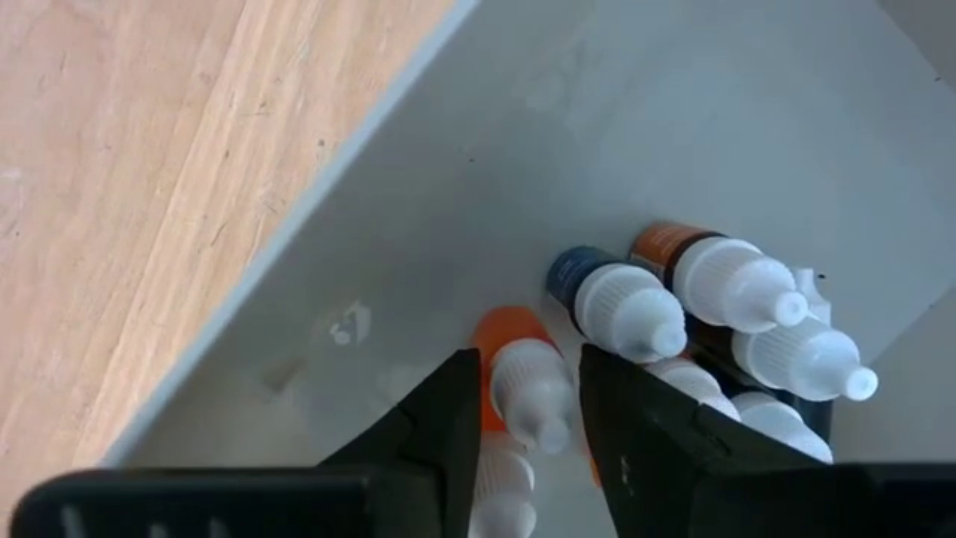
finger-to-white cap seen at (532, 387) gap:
1.9 cm
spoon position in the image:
No spoon in view
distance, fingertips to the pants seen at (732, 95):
No pants visible
